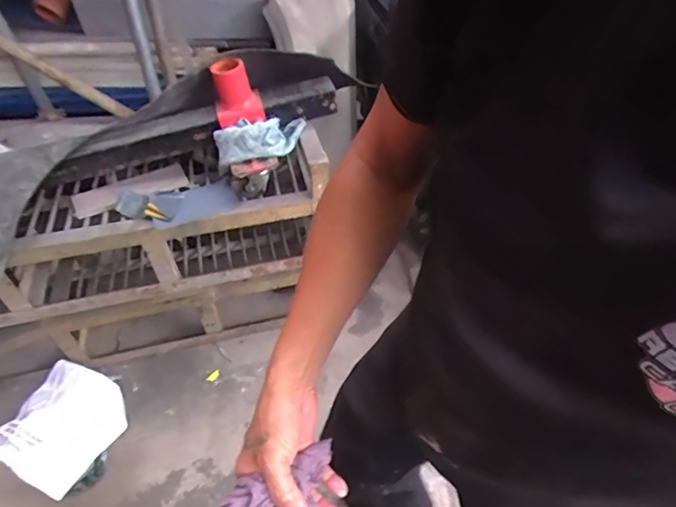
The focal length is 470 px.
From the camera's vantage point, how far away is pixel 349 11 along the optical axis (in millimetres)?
1744

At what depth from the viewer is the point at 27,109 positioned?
1.976 metres

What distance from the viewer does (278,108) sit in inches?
47.20

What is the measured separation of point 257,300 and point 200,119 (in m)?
0.584

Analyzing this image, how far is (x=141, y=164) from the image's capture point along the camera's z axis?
124.5 centimetres

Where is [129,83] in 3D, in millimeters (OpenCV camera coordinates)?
(-806, -657, 1806)

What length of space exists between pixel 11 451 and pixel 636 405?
51.31 inches

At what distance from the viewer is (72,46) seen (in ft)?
5.533

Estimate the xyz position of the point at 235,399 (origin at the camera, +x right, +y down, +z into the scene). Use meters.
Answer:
(-0.298, 0.425, 1.357)

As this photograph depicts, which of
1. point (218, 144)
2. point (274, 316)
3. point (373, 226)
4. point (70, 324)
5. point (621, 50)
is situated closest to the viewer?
point (621, 50)

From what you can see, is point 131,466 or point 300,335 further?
point 131,466

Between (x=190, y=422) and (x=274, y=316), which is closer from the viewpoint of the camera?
(x=190, y=422)

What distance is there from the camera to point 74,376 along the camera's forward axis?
4.164 ft

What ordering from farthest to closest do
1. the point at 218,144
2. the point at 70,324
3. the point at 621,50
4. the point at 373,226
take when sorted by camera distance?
1. the point at 70,324
2. the point at 218,144
3. the point at 373,226
4. the point at 621,50

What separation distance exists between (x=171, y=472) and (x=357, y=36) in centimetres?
157.3

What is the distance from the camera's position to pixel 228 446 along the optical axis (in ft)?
4.302

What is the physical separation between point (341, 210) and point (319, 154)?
0.757 meters

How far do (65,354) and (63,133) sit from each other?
0.769m

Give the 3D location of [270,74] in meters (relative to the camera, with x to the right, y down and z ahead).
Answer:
(-0.174, -0.464, 1.209)

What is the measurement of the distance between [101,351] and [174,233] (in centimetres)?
51.7

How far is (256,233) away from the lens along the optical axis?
4.962 feet

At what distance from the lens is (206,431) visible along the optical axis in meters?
1.319

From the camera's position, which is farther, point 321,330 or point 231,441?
point 231,441
